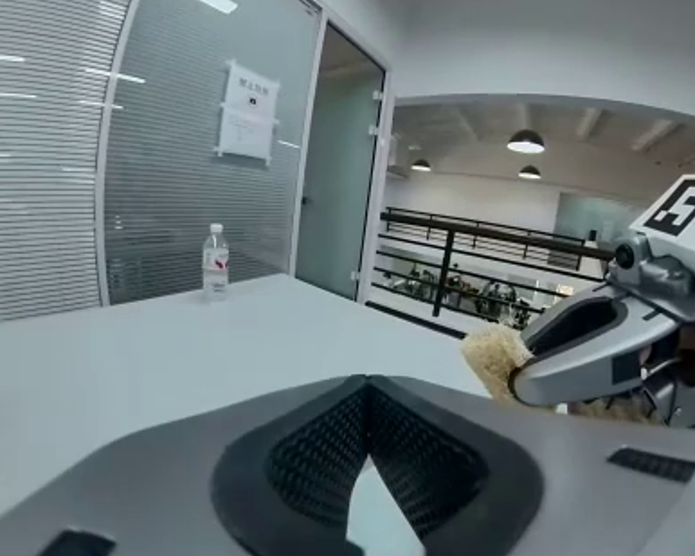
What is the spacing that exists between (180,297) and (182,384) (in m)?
0.37

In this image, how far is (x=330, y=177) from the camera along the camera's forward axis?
217.4cm

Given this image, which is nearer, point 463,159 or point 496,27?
point 496,27

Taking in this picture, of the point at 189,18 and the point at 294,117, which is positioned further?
the point at 294,117

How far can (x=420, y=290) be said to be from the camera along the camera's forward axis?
110.35 inches

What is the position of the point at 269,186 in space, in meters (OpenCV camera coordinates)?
(-0.423, -0.483, 1.368)

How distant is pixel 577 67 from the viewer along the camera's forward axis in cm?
106.8

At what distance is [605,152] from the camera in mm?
2273

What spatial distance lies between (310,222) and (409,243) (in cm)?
133.1

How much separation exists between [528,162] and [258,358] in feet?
12.52

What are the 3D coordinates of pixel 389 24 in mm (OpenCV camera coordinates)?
(318, -2047, 1618)

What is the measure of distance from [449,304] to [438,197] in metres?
1.76

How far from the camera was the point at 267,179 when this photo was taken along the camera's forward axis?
4.411ft

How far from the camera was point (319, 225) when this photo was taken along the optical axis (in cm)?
229.8

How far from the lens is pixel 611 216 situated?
2.48 metres

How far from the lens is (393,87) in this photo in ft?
6.30

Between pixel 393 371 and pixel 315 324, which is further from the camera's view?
pixel 315 324
